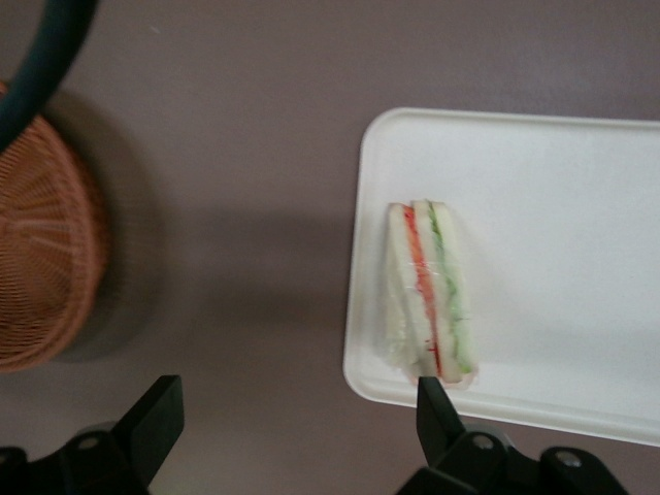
the spot at pixel 189,441 depth (centimeters)	44.7
viewer distance to the spot at pixel 485,226 (centimeters)	33.6
less depth (the spot at pixel 446,149 vs the spot at pixel 196,229)	spot at pixel 446,149
sensor-to-spot at pixel 270,296 distance (centimeters)	38.8
camera depth of the spot at pixel 153,75 (centimeters)	35.6
